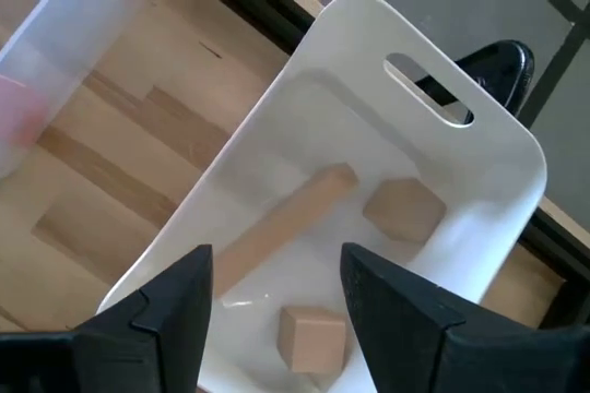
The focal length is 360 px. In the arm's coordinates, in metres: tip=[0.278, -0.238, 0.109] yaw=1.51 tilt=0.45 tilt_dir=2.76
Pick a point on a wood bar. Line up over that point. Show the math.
Wood bar: pixel (284, 230)
Going straight down, the gripper lands at: (236, 238)
Error right in the picture ~ 0.029 m
Error up in the picture ~ 0.005 m
Picture right, in the arm's axes = (cos(yaw), sin(yaw)) = (cos(1.51), sin(1.51)) = (0.061, 0.998)
Picture up, in the arm's axes = (-sin(yaw), cos(yaw)) = (-0.998, 0.061)
Move = error right * picture right + error up * picture up = 0.029 * (0.061, 0.998) + 0.005 * (-0.998, 0.061) = (-0.003, 0.029) m
Goal = tip + move = (0.278, -0.238) + (-0.003, 0.029) = (0.275, -0.209) m
Length of the move = sqrt((-0.003)**2 + 0.029**2) = 0.029 m
Lined up to begin with (within 0.02 m)? 0.029 >= 0.02, so no
